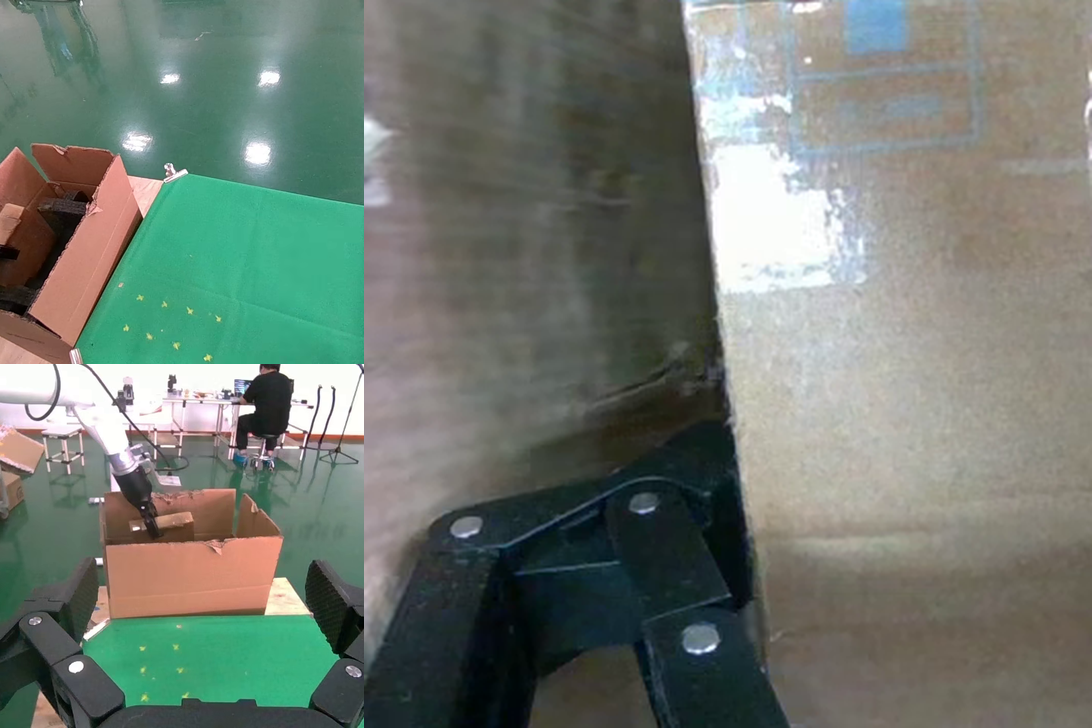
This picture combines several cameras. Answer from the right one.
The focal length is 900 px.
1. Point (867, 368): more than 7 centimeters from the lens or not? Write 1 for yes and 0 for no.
1
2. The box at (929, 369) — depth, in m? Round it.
Depth: 0.12 meters.
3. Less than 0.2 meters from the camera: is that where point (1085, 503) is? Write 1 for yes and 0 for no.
1
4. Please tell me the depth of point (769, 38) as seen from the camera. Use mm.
It's roughly 115 millimeters from the lens.
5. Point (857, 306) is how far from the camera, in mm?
The camera is 118 millimeters from point (857, 306).
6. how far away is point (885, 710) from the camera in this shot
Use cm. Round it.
Depth: 12 centimeters.
